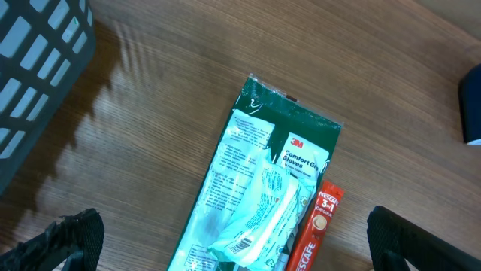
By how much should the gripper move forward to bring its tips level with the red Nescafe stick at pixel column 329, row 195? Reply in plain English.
6.7 in or so.
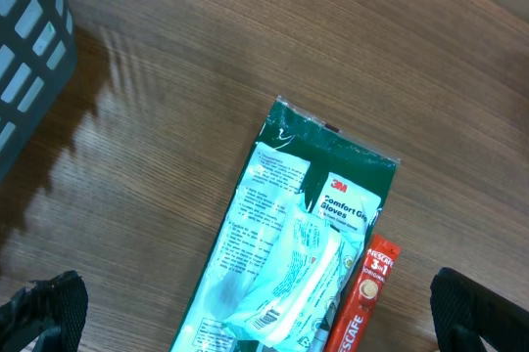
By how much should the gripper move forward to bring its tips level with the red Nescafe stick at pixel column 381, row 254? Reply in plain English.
6.6 in or so.
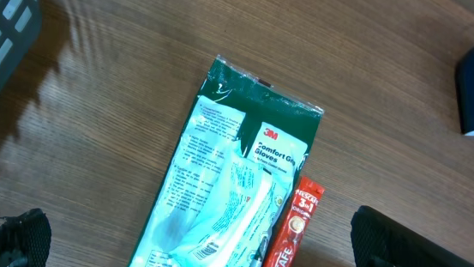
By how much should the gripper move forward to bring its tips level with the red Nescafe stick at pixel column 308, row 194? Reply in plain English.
6.6 in or so.
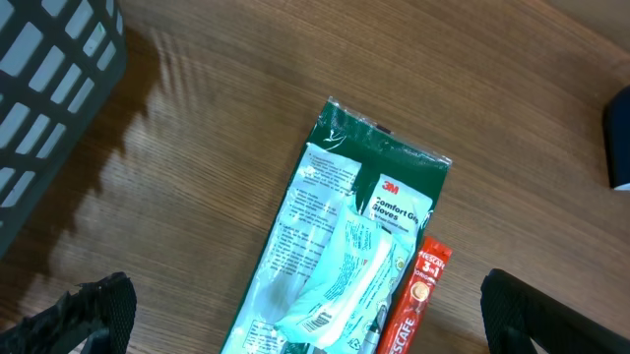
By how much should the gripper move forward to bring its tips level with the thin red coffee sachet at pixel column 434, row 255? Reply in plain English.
6.7 in or so.
